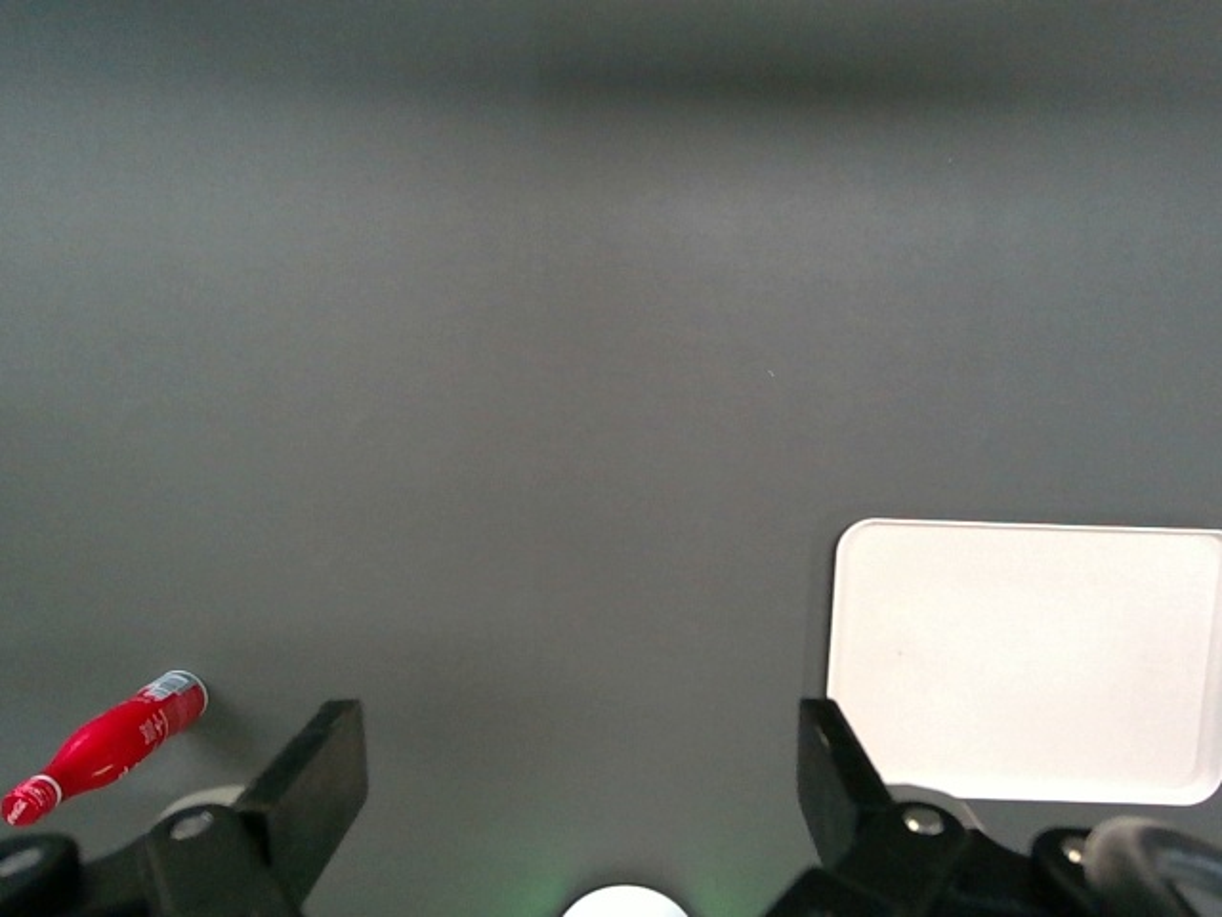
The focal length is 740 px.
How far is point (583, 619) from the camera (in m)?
0.67
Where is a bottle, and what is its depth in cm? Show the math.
Pixel: (117, 740)
Edge pixels: (85, 724), (120, 776)
Apparent size = √((120 - 85)² + (776 - 724)²) = 63 px
Actual size ≈ 5.2 cm
Distance from the camera = focal length × actual size / apparent size = 740 × 5.2 / 63 = 61.1 cm
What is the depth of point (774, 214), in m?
0.63
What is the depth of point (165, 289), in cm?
64.0
